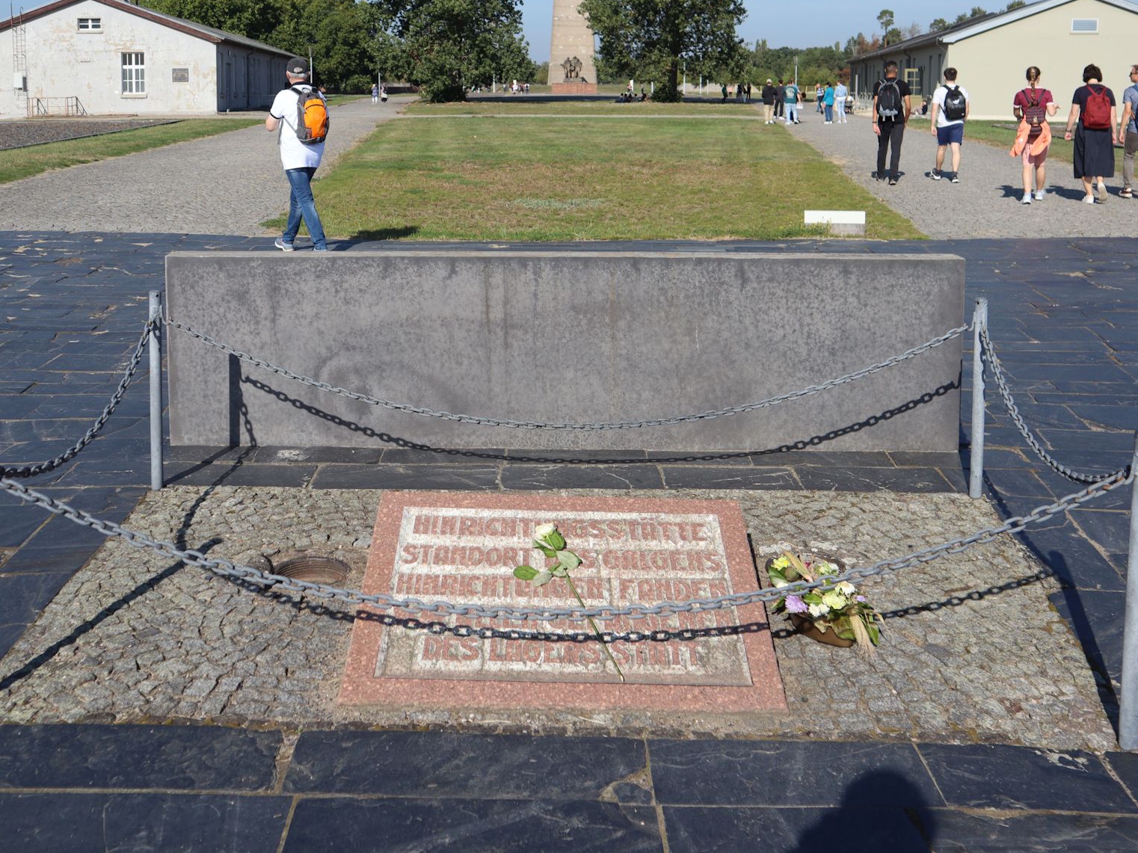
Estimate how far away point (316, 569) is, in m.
5.355
